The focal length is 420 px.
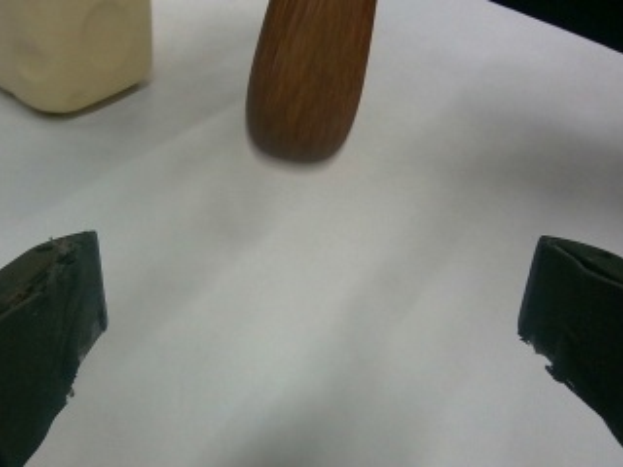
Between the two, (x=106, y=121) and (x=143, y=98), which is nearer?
(x=106, y=121)

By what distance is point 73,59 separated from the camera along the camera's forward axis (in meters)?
0.199

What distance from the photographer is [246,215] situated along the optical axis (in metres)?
0.207

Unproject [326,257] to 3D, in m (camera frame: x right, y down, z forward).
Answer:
(0.006, 0.011, 0.201)

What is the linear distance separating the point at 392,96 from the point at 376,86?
14 millimetres

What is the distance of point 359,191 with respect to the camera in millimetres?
237

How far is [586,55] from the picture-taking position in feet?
1.479

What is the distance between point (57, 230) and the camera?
17.5cm

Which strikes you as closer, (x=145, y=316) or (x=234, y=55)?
(x=145, y=316)

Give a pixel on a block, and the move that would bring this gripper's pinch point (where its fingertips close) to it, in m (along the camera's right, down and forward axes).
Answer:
(59, 43), offset (-0.118, -0.098, 0.075)

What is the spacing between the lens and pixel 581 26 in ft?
1.635

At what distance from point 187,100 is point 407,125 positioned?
0.147 metres

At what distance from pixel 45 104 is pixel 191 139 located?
0.252 ft

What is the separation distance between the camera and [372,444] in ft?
0.494

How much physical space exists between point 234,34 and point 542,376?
304 millimetres

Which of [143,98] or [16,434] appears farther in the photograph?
[143,98]

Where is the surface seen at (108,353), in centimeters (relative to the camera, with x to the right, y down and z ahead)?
(-7.4, 4.4, 14.7)

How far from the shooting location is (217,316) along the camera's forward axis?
6.60 inches
